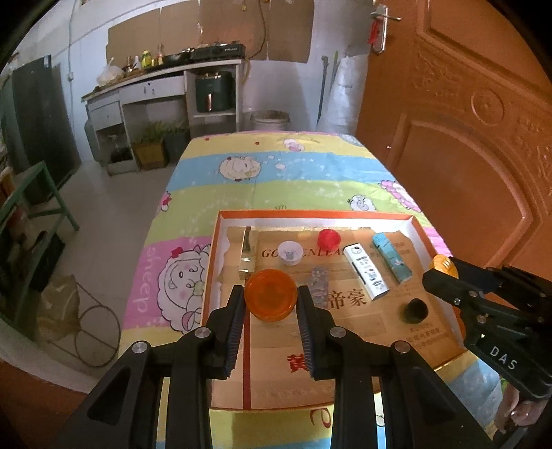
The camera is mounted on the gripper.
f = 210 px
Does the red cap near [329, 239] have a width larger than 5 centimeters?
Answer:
no
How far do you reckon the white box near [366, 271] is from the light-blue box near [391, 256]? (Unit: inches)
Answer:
2.1 inches
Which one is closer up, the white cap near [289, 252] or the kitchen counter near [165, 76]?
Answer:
the white cap
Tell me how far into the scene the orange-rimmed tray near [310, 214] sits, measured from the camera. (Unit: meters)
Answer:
0.283 meters
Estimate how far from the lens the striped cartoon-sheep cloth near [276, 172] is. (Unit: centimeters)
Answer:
40.4 centimeters
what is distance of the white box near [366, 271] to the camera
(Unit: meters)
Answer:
0.237 meters
